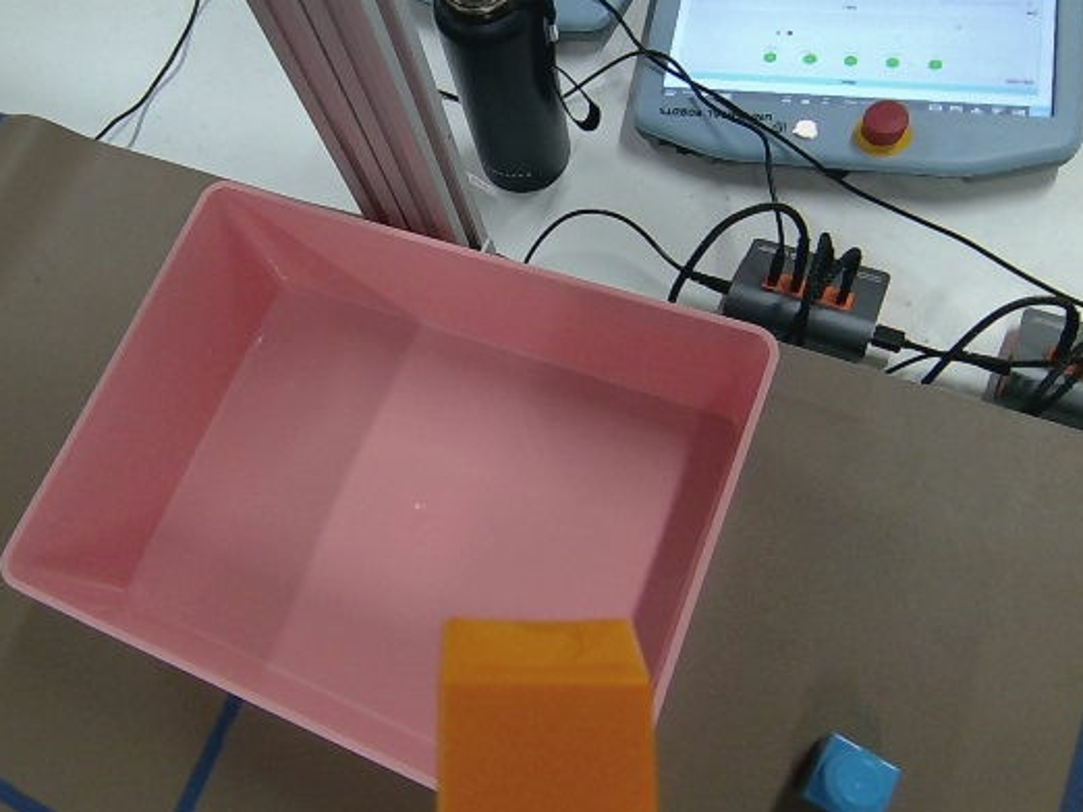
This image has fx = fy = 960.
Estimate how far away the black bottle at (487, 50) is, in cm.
61.7
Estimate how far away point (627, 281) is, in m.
0.699
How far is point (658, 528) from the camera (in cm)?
51.7
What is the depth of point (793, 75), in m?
0.701
